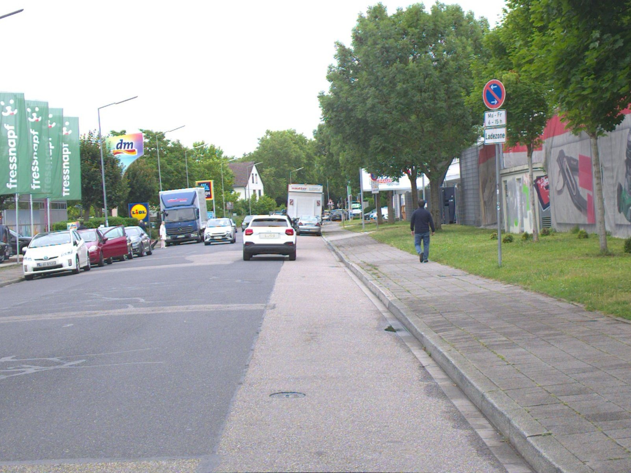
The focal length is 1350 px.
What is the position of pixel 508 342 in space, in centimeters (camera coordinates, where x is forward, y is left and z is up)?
(1391, -198, -109)

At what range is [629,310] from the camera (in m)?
15.9

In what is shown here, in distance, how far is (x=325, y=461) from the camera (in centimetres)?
829

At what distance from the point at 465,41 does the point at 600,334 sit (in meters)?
45.6

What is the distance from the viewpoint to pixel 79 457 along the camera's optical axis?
846 cm

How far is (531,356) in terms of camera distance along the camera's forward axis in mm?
12574

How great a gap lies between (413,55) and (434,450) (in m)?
50.3

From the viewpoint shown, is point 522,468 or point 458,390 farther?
point 458,390

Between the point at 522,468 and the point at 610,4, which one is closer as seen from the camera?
the point at 522,468

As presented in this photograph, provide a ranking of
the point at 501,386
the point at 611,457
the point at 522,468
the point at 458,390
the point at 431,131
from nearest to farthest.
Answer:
the point at 611,457
the point at 522,468
the point at 501,386
the point at 458,390
the point at 431,131

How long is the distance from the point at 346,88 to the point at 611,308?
46314 millimetres

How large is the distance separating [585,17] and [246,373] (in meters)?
7.07

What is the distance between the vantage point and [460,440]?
30.0ft

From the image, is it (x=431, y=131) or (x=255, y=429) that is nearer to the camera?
(x=255, y=429)

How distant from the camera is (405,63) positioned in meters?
58.1

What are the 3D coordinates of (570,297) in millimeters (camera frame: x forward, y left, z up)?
(18808, -3548, -841)

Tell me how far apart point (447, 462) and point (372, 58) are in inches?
2044

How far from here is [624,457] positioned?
7612 millimetres

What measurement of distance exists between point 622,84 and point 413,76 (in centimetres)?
4165

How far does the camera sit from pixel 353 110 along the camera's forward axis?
5949 centimetres

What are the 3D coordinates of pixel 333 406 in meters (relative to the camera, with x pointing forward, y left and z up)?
(10.54, -0.14, -1.31)

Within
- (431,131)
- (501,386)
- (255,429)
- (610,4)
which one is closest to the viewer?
(255,429)

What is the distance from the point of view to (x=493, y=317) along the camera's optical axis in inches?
669
